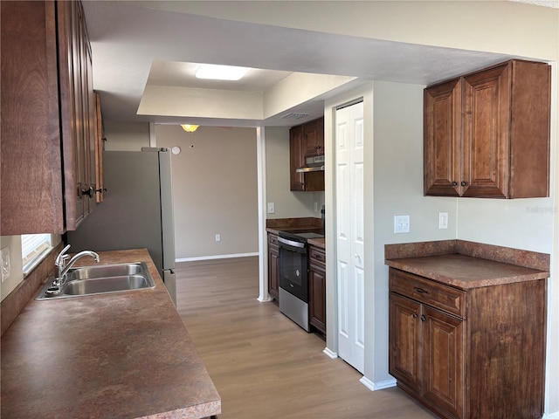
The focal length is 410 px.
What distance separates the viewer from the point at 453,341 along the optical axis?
2283 millimetres

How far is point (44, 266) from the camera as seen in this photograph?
245 centimetres

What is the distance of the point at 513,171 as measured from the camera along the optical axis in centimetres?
229

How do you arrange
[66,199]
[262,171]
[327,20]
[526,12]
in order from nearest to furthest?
[66,199] → [327,20] → [526,12] → [262,171]

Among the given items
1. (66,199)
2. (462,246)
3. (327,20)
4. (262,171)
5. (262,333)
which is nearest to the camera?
(66,199)

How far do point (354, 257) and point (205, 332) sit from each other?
1.77m

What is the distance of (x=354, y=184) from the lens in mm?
3092

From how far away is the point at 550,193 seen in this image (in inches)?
93.3

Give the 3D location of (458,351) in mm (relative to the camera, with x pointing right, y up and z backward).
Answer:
(983, -777, -2246)

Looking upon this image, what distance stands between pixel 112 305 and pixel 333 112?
2204 millimetres

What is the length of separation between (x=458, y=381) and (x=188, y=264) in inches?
222

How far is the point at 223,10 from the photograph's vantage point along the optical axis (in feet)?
5.35

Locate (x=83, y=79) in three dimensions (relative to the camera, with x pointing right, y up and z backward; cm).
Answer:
(-71, 47, -149)

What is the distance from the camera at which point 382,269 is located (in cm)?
286

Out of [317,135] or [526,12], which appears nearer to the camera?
[526,12]

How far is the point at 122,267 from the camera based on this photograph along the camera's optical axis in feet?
9.53

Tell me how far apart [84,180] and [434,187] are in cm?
224

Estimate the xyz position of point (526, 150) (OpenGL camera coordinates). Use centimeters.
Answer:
(139, 33, -231)

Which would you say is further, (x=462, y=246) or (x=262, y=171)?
(x=262, y=171)

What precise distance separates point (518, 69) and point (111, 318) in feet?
8.07

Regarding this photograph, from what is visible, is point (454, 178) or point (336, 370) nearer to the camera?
point (454, 178)

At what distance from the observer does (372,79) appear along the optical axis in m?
2.73

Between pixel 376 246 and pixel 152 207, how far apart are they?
2.00m
